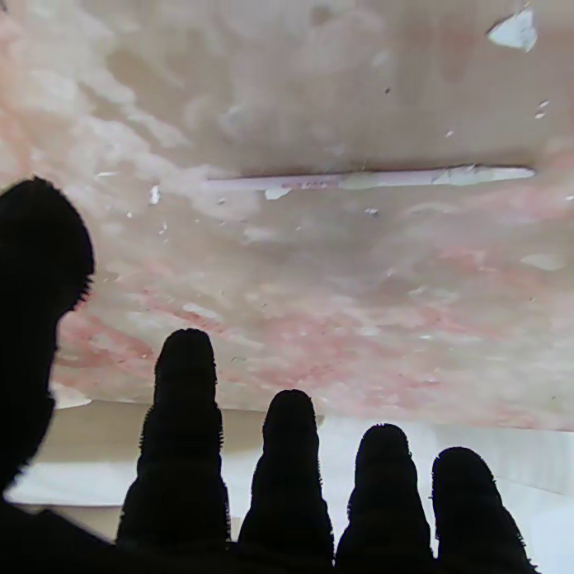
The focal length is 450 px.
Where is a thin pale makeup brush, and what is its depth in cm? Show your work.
Pixel: (369, 179)
Opposite edges: (220, 190), (534, 173)
Span in the image = √((534 - 220)² + (190 - 173)²) = 314 px
Physical span ≈ 14.2 cm
Distance = focal length × physical span / span in the image = 450 × 14.2 / 314 = 20.4 cm
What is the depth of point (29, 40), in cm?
17.5
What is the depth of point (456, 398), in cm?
43.8
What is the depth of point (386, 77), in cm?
16.2
